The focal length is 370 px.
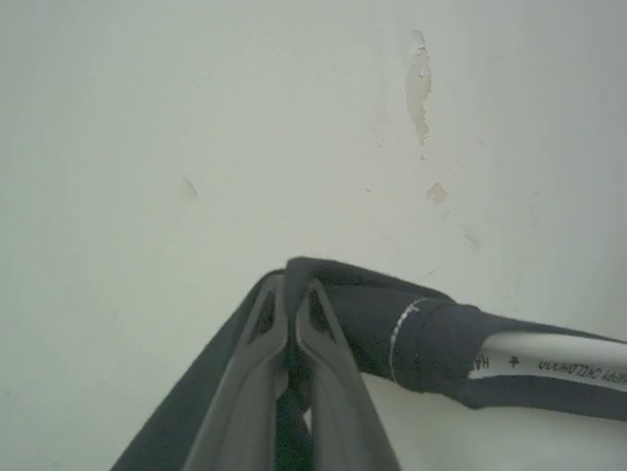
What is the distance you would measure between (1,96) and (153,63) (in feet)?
0.31

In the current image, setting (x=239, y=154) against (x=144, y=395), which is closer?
(x=144, y=395)

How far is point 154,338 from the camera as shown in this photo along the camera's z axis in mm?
234

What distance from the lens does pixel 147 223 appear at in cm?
24.6

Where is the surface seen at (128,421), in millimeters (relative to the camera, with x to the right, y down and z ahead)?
(-114, 115, 227)

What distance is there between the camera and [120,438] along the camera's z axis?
0.23 metres

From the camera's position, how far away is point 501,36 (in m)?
0.35

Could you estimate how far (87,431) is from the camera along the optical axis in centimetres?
22.1

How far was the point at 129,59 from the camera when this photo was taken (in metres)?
0.25

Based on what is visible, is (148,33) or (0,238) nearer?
(0,238)

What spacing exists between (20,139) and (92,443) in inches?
7.62

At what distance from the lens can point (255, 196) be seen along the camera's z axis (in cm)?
27.4

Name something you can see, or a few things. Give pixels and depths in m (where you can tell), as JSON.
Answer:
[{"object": "pale wall", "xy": [123, 119], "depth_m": 0.245}, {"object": "garment", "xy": [498, 380]}]

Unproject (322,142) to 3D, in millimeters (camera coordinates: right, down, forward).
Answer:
(7, -74, 296)

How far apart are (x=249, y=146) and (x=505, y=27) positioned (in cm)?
27.3

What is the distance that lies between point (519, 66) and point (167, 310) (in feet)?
1.24

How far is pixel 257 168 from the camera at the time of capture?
277mm

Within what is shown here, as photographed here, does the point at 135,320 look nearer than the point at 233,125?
Yes
